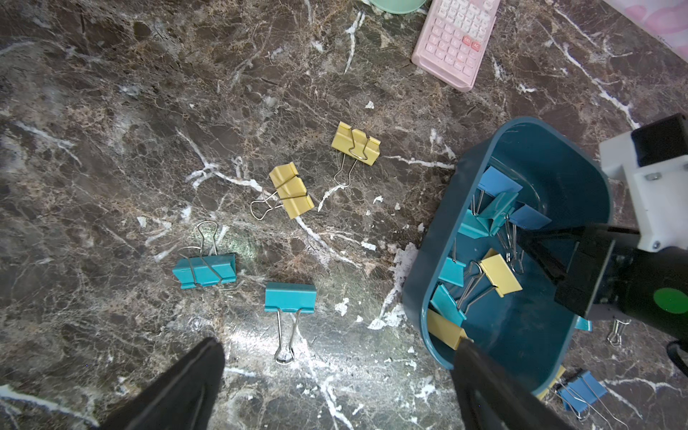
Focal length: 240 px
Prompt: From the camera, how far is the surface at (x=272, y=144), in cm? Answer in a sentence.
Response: Measured from the camera, the surface at (x=272, y=144) is 25.4 centimeters away.

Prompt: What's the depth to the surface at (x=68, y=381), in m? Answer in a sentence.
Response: The distance from the camera to the surface at (x=68, y=381) is 0.217 meters.

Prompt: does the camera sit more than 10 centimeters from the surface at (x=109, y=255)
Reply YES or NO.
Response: YES.

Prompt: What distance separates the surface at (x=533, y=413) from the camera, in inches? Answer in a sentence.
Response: Looking through the camera, the surface at (x=533, y=413) is about 2.4 inches away.

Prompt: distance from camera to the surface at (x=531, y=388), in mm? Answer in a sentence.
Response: Along the camera's viewing axis, the surface at (x=531, y=388) is 229 millimeters out.

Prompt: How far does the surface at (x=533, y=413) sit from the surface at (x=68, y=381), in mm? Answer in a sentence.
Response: Taking depth into account, the surface at (x=68, y=381) and the surface at (x=533, y=413) are 345 millimeters apart.

